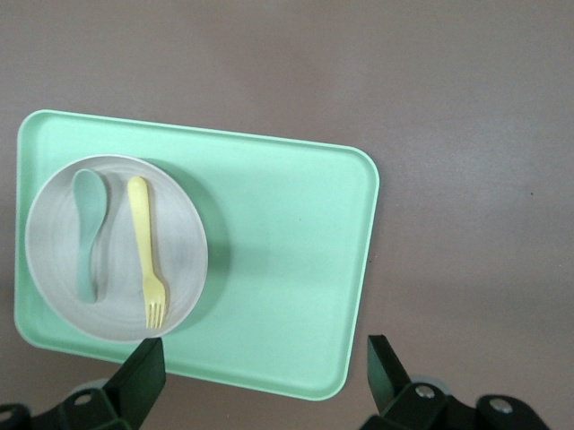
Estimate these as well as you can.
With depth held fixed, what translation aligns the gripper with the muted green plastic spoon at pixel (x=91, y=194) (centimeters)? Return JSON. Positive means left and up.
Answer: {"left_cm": 19.6, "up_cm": 5.9}
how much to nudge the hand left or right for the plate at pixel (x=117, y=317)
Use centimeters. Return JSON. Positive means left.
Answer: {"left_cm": 18.0}
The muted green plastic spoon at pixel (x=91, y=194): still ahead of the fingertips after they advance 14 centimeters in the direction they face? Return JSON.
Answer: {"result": true}
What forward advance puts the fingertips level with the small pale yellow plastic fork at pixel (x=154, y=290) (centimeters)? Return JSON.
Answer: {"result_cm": 20.3}
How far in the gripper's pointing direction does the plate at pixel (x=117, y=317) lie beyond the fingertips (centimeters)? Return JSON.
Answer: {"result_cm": 21.6}
